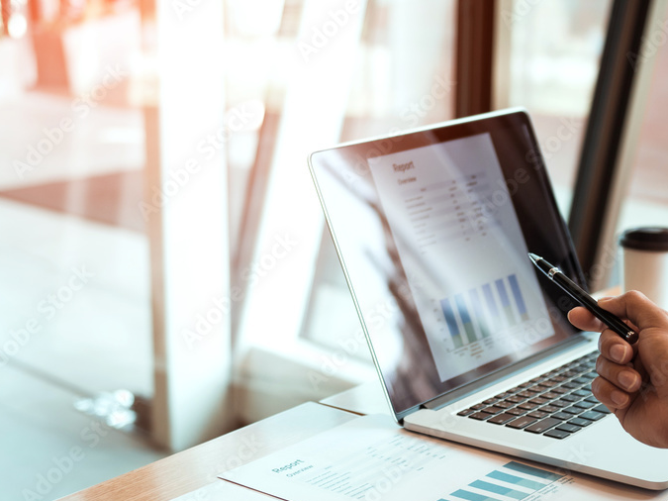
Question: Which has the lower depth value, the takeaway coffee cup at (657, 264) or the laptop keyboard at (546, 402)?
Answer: the laptop keyboard

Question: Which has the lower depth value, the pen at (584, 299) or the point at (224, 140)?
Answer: the pen at (584, 299)

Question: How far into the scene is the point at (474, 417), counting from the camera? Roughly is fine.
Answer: 120 cm

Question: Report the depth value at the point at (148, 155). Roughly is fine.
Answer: 183 cm

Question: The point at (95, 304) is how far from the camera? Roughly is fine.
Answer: 181 cm

